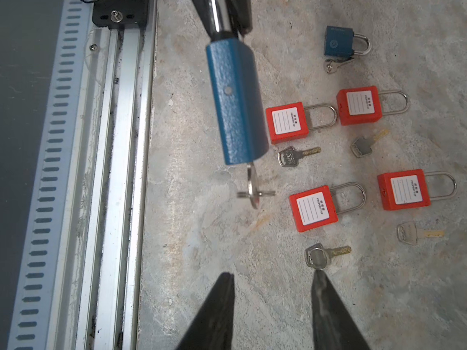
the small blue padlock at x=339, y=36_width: 3.8 centimeters
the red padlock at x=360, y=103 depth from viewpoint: 31.3 centimeters
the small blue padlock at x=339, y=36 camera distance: 34.0 centimeters
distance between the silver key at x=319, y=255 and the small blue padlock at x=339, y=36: 25.5 centimeters
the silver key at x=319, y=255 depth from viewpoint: 29.0 centimeters
